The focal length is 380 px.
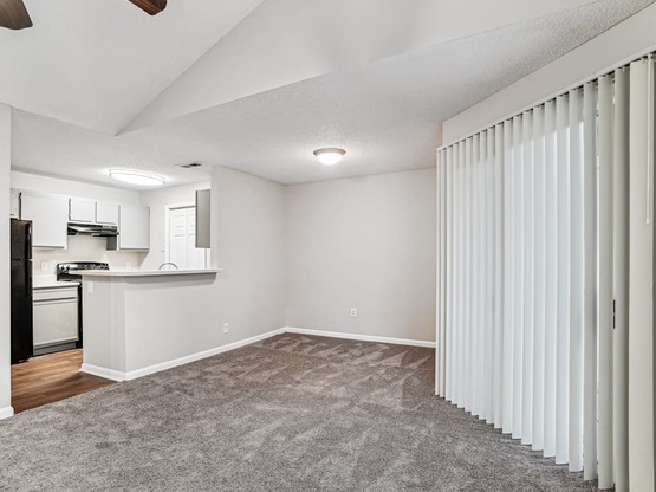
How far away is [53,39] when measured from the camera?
2375mm

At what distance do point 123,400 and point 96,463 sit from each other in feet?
3.29

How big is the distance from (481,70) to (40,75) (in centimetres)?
295

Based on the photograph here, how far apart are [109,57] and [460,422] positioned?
3564 millimetres

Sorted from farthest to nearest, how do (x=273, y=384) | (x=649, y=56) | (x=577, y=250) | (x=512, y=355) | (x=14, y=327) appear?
1. (x=14, y=327)
2. (x=273, y=384)
3. (x=512, y=355)
4. (x=577, y=250)
5. (x=649, y=56)

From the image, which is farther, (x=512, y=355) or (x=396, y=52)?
(x=512, y=355)

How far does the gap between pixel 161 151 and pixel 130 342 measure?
198 cm

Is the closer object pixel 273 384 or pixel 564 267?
pixel 564 267

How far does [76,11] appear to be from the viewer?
224 centimetres

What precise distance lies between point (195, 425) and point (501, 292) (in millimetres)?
2299

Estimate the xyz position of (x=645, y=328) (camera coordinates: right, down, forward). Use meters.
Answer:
(1.41, 0.36, 1.72)

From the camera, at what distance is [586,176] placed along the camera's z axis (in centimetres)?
203

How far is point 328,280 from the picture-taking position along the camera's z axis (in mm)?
5531

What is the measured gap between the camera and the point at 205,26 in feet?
8.47

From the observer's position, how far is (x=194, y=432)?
2474 millimetres

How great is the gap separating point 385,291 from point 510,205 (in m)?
2.81

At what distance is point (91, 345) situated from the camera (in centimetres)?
385

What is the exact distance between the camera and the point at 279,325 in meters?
5.69

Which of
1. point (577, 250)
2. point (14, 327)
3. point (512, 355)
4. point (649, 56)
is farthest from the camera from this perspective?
point (14, 327)

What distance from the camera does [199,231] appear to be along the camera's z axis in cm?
482

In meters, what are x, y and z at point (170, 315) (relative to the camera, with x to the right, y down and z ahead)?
(-1.72, 0.75, 4.03)

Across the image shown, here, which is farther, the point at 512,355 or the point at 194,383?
the point at 194,383

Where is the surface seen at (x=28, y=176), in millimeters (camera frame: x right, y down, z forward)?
(-3896, -900, 4748)
